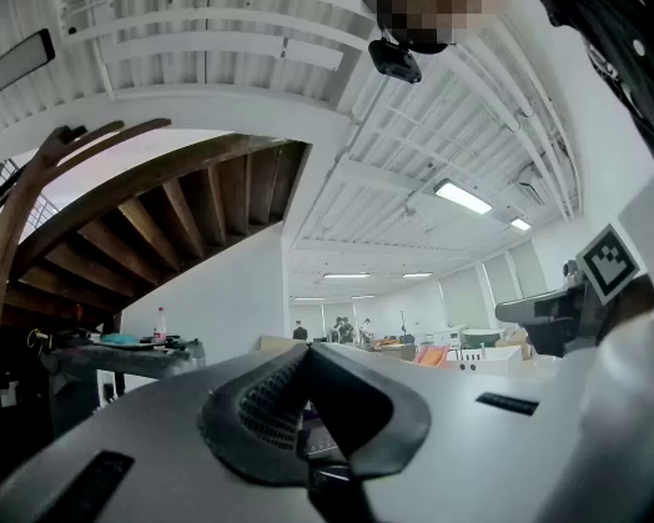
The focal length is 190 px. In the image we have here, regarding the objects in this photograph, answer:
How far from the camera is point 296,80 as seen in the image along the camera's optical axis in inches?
35.72

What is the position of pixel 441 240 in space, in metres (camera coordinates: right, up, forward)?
(2.481, 0.434, 3.787)

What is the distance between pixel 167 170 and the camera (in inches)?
27.99

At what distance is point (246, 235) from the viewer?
1.998 m

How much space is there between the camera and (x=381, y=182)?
5.553ft

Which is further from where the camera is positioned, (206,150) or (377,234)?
(377,234)

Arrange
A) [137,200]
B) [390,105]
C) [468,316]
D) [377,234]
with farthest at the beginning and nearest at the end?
[468,316], [377,234], [390,105], [137,200]

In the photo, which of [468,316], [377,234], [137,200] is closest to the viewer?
[137,200]

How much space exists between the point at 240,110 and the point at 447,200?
230.0 cm

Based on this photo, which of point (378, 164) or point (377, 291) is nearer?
point (378, 164)

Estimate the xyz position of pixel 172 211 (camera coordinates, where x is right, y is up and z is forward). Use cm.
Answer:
(-98.3, 31.4, 95.2)

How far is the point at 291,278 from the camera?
4.486 m

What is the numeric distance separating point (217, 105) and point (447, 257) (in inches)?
214.52

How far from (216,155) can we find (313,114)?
626 mm

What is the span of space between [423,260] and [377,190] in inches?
127.84

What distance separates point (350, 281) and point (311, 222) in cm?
269.2

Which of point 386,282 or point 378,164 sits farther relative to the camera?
point 386,282

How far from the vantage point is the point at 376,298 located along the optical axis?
6.254m

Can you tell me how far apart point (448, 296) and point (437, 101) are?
5.786 metres

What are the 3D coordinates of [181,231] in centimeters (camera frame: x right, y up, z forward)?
(-111.9, 22.3, 119.7)

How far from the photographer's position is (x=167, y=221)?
104.9cm

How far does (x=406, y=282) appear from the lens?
5.707m

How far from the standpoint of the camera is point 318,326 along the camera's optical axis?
19.407 ft
